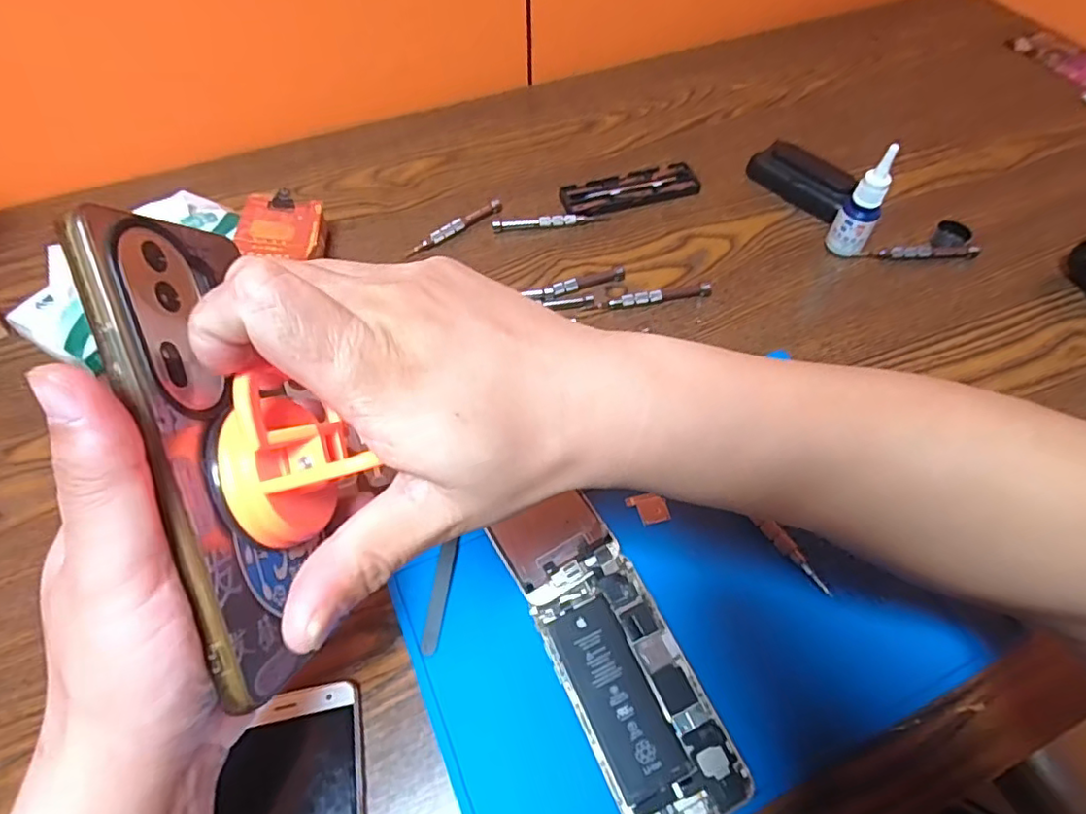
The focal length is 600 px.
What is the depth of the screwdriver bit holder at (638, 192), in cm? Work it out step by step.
Opposite edges: (562, 205), (697, 176)
True size parallel to the image plane ≈ 12.9 cm
Size in pixels = sqrt((697 - 562)^2 + (205 - 176)^2) = 138 px
Depth = focal length * true size / size in pixels = 600 * 12.9 / 138 = 56.1 cm
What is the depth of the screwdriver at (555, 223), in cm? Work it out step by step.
Opposite edges: (491, 228), (606, 217)
True size parallel to the image plane ≈ 10.3 cm
Size in pixels = sqrt((606 - 491)^2 + (228 - 217)^2) = 116 px
Depth = focal length * true size / size in pixels = 600 * 10.3 / 116 = 53.3 cm
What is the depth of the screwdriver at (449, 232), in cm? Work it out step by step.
Opposite edges: (407, 255), (501, 202)
True size parallel to the image plane ≈ 9.5 cm
Size in pixels = sqrt((501 - 407)^2 + (255 - 202)^2) = 108 px
Depth = focal length * true size / size in pixels = 600 * 9.5 / 108 = 52.8 cm
